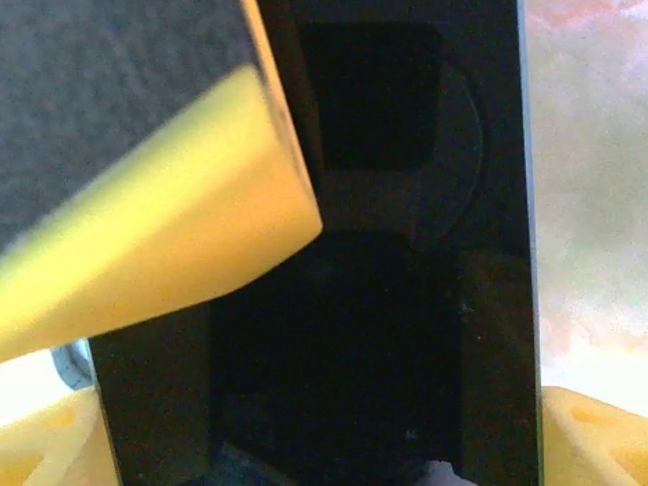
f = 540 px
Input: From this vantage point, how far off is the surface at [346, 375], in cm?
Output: 8.5
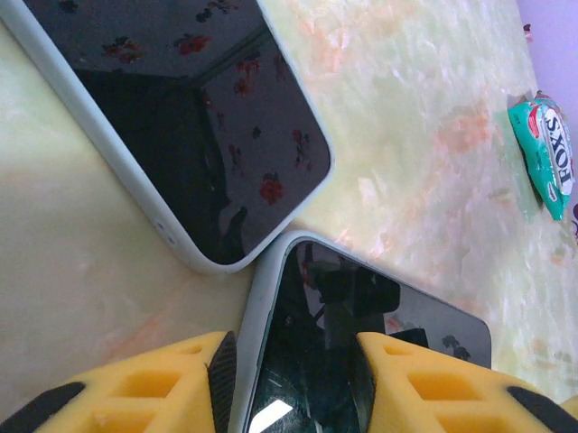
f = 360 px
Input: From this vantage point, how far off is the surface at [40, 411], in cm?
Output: 5.4
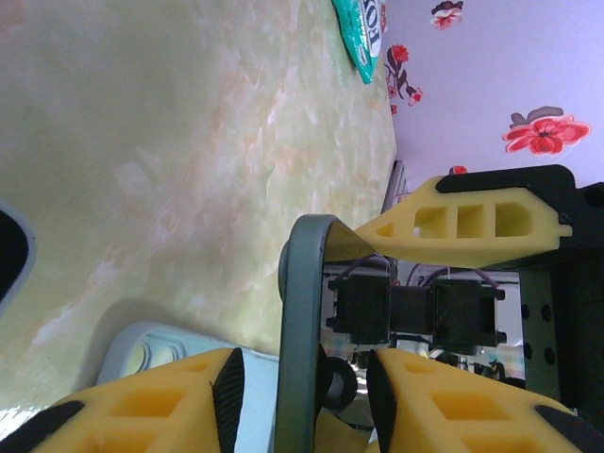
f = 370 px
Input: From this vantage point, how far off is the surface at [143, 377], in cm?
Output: 7.2
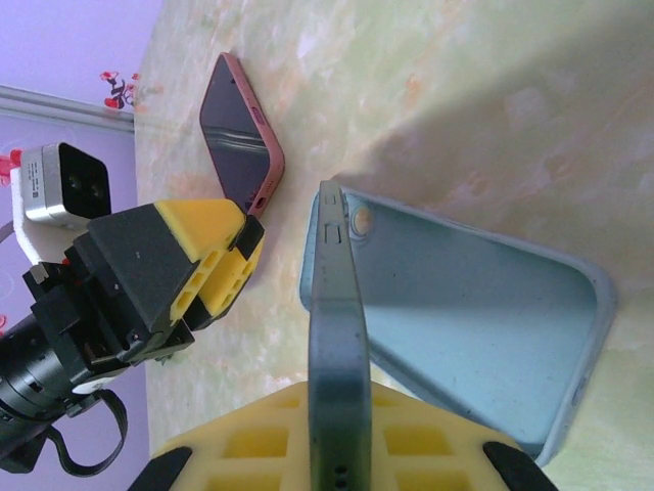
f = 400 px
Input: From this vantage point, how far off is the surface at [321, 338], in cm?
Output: 6.2
